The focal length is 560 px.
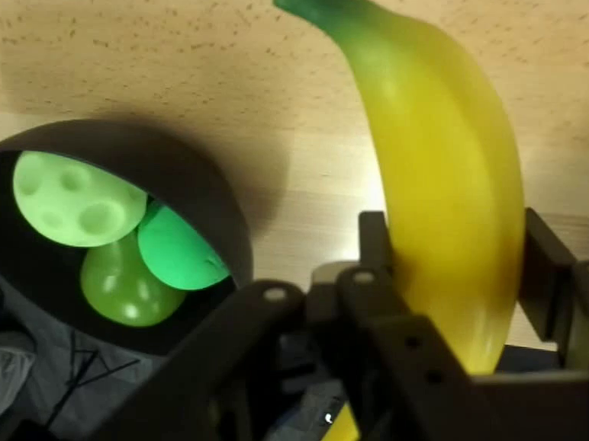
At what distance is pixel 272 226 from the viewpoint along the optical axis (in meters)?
0.364

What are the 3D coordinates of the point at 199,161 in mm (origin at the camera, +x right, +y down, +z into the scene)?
(-51, -32, 315)

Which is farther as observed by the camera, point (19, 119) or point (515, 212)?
point (19, 119)

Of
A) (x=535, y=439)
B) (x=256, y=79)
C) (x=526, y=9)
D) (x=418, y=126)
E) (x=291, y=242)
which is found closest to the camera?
(x=535, y=439)

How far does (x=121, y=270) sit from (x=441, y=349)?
0.970 ft

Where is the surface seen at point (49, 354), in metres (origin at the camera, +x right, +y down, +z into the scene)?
(-0.894, 0.498, 2.196)

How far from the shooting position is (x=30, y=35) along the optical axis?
1.099 feet

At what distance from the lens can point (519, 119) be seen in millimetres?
251

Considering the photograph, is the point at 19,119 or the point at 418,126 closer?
the point at 418,126

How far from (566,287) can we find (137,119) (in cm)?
28.0

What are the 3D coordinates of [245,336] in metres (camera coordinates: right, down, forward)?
(-0.009, 0.021, 0.104)

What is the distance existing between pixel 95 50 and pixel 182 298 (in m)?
0.160

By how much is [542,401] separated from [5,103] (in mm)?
382

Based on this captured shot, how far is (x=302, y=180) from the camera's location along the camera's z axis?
0.328 meters

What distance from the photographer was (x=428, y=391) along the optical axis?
0.078 meters

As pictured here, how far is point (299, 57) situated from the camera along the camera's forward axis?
27.6cm

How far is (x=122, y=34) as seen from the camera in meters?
0.309

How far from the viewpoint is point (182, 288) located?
0.344 metres

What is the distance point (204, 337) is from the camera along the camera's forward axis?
4.13 inches

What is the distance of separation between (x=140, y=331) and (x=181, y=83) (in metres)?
0.167

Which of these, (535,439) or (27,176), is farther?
(27,176)

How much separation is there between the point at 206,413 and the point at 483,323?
0.080m

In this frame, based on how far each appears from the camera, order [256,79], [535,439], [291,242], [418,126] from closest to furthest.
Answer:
[535,439]
[418,126]
[256,79]
[291,242]
